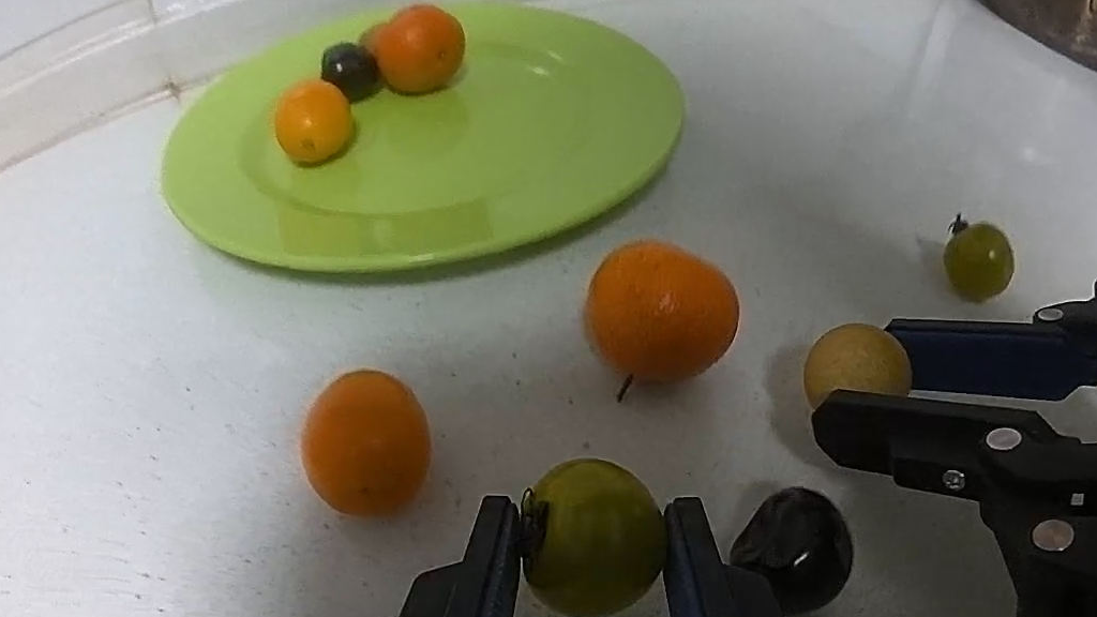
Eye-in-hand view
Would pushing the dark fruit located at (797,542) to the left, as seen from the camera, move it toward the green fruit located at (595,523)?
1) yes
2) no
Answer: 1) yes
To stop the green fruit located at (595,523) from being pushed sideways into the dark fruit located at (797,542), which side of the green fruit located at (595,523) should a stopper go on, left or right, as the camera sees it?
1) left
2) right
Answer: 2) right
